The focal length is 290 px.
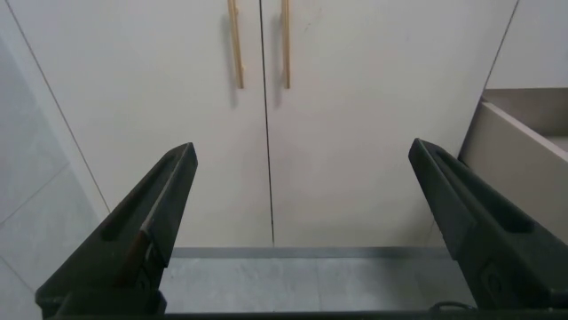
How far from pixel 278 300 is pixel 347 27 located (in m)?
0.66

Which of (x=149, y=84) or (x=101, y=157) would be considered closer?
(x=149, y=84)

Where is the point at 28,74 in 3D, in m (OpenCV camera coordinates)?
(-0.459, -0.160, 0.505)

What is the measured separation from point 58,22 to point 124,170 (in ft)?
0.96

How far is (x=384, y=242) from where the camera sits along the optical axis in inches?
30.00

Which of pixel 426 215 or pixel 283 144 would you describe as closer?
pixel 283 144

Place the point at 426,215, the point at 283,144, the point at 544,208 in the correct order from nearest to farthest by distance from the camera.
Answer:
the point at 544,208 → the point at 283,144 → the point at 426,215

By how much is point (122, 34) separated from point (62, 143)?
0.28 m

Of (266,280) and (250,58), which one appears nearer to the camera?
(250,58)

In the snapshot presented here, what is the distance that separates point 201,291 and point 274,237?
0.838ft

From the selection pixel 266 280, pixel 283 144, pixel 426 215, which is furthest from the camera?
pixel 266 280

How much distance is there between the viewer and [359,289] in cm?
77.6

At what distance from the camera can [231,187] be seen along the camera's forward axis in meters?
0.65

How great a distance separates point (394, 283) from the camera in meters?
0.79

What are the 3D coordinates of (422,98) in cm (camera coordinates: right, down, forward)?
(25.7, -12.3, 53.9)

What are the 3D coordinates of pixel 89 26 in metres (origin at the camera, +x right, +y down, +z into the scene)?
(-0.319, -0.224, 0.461)

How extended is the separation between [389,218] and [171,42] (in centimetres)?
60.5

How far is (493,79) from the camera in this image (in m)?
0.52

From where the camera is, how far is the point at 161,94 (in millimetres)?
527

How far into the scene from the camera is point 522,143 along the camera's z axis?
18.11 inches

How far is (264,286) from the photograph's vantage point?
0.79 meters

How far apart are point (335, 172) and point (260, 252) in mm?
361

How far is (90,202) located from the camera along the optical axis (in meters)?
0.67
